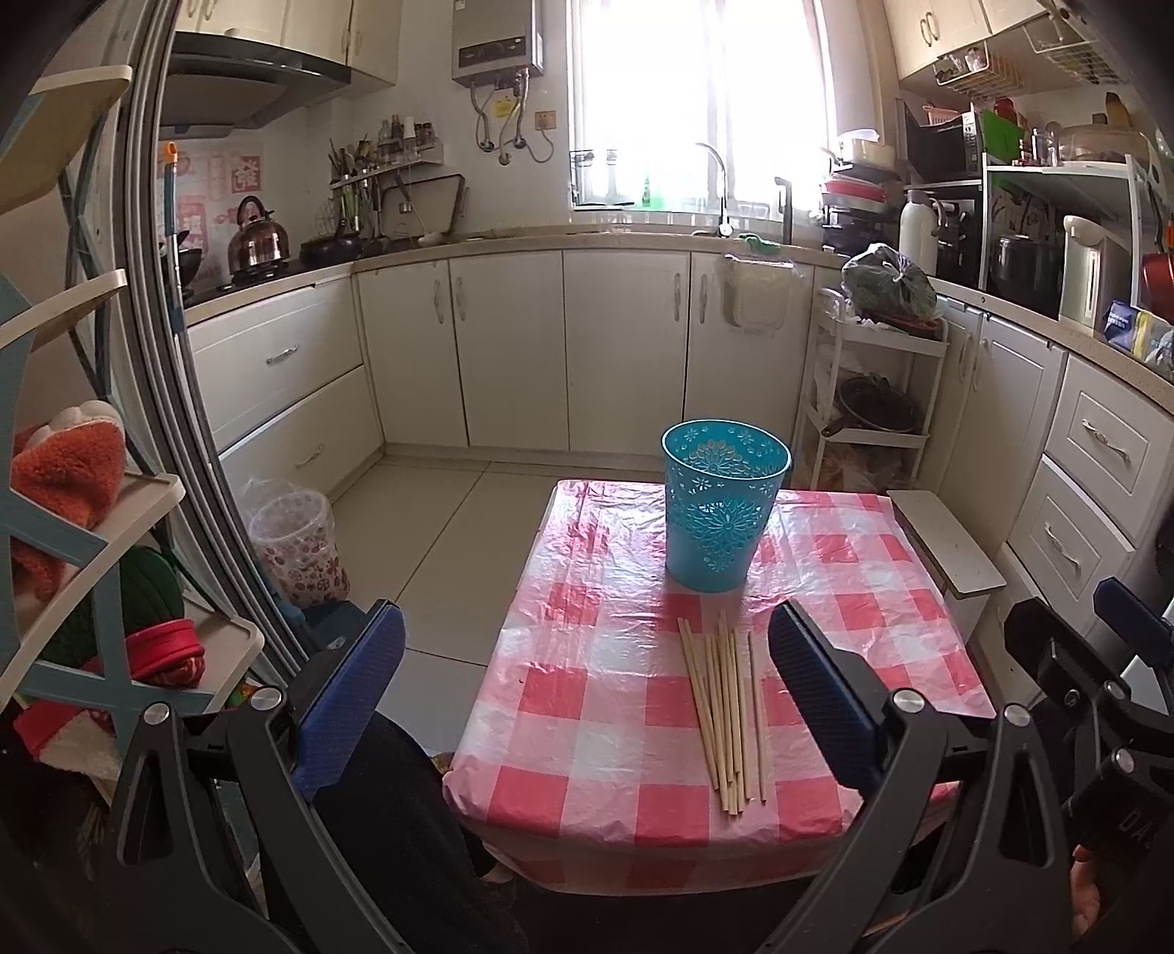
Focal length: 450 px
Q: Let me know the length of the blue perforated plastic holder at 752,461. (Unit: millimeters) Number only.
A: 189
Q: Is the blue perforated plastic holder at 752,461's width under 50 mm?
A: no
Q: Find the distance between the red-and-white checked cloth at 580,780 and the camera. (Unit: millimeters) Number only.
A: 293
Q: ok so the shelf rack at 833,319 and the blue perforated plastic holder at 752,461, which one is further away from the camera in this shot
A: shelf rack
